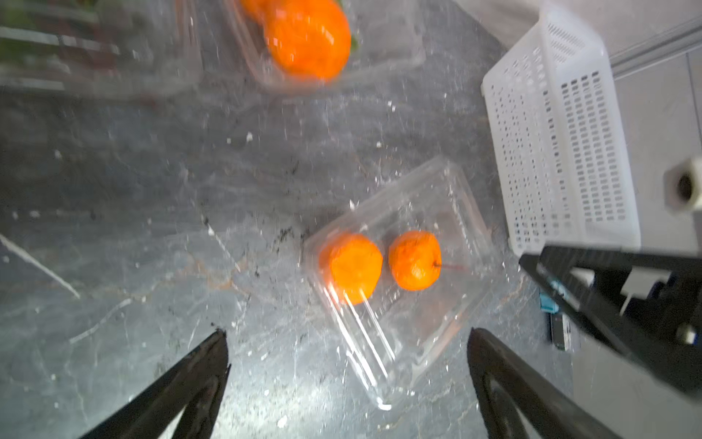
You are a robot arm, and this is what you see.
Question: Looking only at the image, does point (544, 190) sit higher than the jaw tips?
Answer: Yes.

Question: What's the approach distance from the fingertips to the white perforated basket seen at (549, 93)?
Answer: 26.4cm forward.

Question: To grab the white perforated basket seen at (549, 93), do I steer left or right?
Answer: Right for the white perforated basket seen at (549, 93).

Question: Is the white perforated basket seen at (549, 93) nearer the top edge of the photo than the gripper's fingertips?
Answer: Yes.

